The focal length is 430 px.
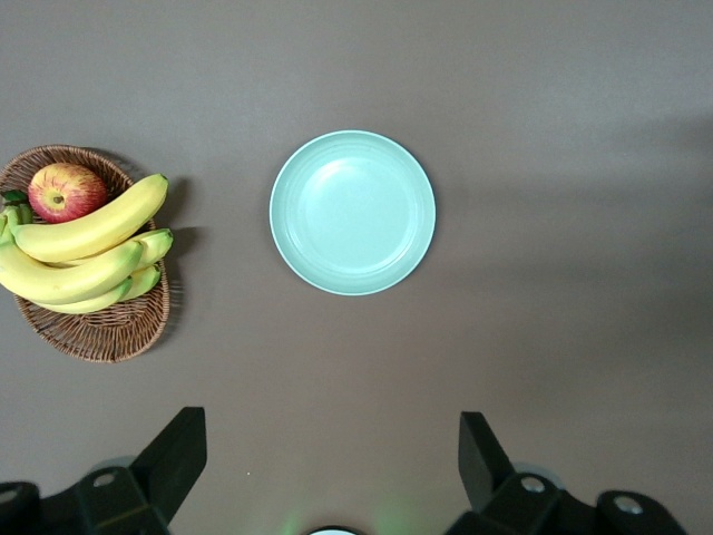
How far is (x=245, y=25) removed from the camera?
487mm

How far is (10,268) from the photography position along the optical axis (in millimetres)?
468

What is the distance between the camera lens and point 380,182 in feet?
1.724

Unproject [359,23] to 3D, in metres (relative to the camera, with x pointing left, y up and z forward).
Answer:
(0.001, 0.280, 0.483)

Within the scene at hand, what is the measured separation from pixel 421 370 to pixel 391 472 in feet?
0.568

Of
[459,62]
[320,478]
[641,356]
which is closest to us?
[459,62]

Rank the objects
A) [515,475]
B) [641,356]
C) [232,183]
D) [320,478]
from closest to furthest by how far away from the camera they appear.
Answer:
1. [515,475]
2. [232,183]
3. [641,356]
4. [320,478]

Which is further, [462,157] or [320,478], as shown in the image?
[320,478]

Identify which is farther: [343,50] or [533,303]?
[533,303]

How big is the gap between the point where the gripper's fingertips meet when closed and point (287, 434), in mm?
508

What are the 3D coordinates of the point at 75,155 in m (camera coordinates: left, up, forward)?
(0.333, 0.137, 0.501)

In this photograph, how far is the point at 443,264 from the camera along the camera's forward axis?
0.556 metres

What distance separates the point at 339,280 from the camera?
1.806ft

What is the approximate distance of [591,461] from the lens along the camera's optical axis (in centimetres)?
62.7

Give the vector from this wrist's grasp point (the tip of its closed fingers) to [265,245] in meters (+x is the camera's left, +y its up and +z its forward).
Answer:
(0.111, 0.096, 0.392)

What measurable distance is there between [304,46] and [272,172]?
0.148 meters

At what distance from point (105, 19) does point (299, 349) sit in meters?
0.458

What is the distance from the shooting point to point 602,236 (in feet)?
1.771

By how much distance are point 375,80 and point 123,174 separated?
0.315 meters

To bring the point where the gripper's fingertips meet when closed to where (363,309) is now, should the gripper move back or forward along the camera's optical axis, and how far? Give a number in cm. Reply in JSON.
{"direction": "forward", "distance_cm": 41.1}

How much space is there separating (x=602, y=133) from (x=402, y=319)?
33.1cm

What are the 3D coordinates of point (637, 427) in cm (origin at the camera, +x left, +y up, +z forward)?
(-39.6, -22.1, 61.0)

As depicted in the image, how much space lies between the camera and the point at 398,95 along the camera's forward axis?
50.2cm

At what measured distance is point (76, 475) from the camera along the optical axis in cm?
66.5

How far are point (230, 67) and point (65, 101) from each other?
0.679ft

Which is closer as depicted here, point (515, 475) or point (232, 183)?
point (515, 475)

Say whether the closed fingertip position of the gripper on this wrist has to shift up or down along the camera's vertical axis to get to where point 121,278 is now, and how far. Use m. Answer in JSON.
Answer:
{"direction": "up", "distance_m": 0.056}
